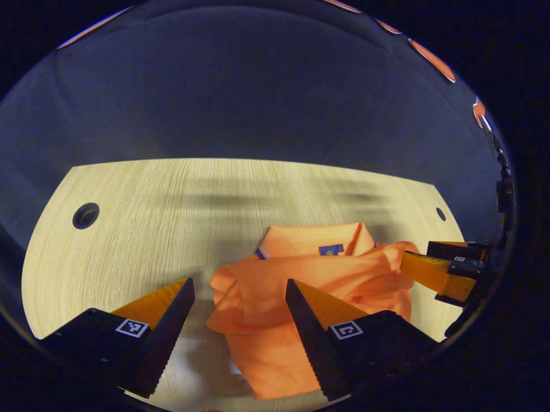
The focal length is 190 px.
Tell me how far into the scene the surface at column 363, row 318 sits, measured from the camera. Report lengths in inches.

~2.9in

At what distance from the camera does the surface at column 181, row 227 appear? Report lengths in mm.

~235mm

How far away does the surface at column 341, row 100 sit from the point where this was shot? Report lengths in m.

~0.235m

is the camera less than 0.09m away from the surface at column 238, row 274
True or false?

false

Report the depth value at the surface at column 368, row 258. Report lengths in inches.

~9.7in

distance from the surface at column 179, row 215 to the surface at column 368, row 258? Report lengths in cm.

~30.0cm

